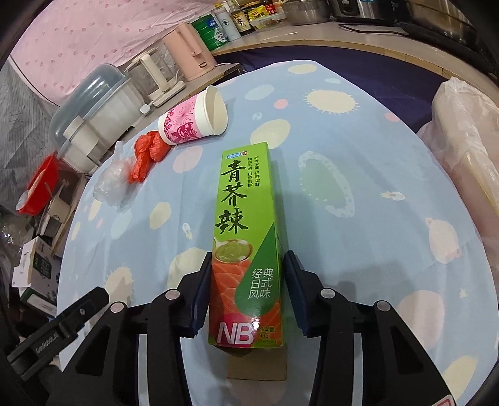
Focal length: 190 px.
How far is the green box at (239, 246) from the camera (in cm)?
11.2
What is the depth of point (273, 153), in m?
0.180
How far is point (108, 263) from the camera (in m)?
0.194
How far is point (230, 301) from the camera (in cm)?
9.2
